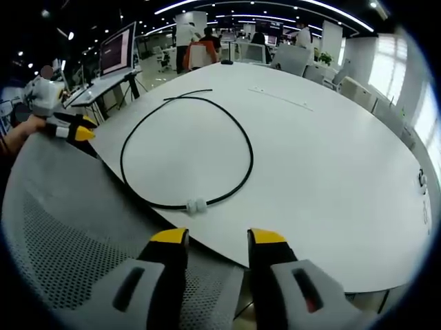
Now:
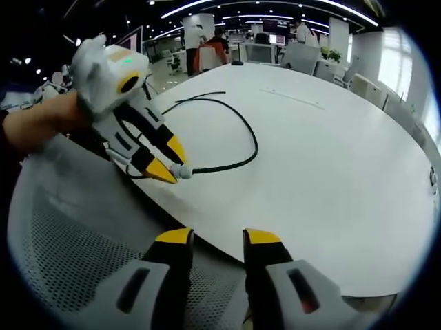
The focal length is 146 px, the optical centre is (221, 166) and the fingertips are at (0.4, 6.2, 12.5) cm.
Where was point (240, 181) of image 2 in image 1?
[231, 180]
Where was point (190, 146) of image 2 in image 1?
[179, 145]
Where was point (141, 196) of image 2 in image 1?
[129, 193]
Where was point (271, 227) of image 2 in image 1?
[269, 226]
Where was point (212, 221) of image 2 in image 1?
[205, 220]
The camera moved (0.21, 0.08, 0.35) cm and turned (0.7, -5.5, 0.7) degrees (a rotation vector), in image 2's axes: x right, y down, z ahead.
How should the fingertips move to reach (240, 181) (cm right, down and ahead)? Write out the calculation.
Match in image 1: (231, 180)
Lens distortion: small
Without the rotation = (231, 180) rotated by (-0.7, 5.5, -0.7) degrees = (245, 182)
Disparity in x = 245 - 240 = 5 px, too small to triangulate
Depth ≈ 26.8 cm
Right of the camera = (x - centre x) × depth / focal length = (240 - 221) × 26.8 / 146 = 3.5 cm
Down from the camera = (y - centre y) × depth / focal length = (181 - 166) × 26.8 / 146 = 2.8 cm
From the fingertips = (right, down, depth) - fingertips = (3.5, 2.8, 26.8) - (0.4, 6.2, 12.5) = (3.1, -3.4, 14.3) cm
Between the fingers? no
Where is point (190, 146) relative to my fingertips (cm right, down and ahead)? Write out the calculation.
Match in image 1: (179, 145)
Lens distortion: small
Without the rotation = (179, 145) rotated by (-0.7, 5.5, -0.7) degrees = (194, 148)
Disparity in x = 194 - 190 = 4 px, too small to triangulate
Depth ≈ 34.4 cm
Right of the camera ≈ -7.4 cm
Down from the camera ≈ -4.9 cm
From the fingertips = (right, down, depth) - fingertips = (-7.4, -4.9, 34.4) - (0.4, 6.2, 12.5) = (-7.8, -11.1, 21.9) cm
Between the fingers? no
